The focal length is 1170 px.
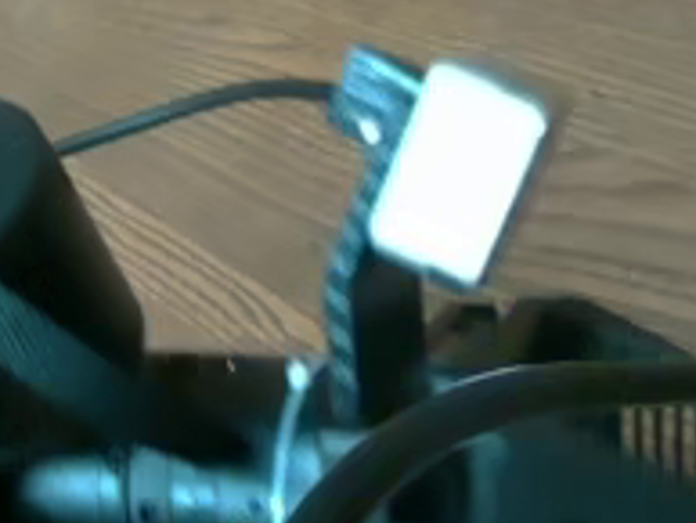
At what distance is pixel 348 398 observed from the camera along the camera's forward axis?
0.245 m

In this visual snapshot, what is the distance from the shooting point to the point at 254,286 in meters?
0.580

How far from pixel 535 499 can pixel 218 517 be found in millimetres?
78

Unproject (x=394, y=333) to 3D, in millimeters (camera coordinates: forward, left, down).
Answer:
(246, -9, 15)

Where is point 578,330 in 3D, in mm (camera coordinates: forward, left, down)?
(283, -54, 16)

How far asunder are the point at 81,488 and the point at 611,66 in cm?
32.8

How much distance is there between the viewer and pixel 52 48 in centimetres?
81.1

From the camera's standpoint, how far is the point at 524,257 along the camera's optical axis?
19.40 inches

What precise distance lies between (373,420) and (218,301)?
35.9 cm

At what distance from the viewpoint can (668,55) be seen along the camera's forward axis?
1.620ft

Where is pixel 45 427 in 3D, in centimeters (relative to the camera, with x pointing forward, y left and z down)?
(25.6, 6.7, 3.6)

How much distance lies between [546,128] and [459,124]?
16 millimetres

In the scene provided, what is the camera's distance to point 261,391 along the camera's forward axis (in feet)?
0.873

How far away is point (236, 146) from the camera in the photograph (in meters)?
0.637

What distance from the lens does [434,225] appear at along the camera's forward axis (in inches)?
8.94

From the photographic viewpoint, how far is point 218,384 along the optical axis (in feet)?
0.889
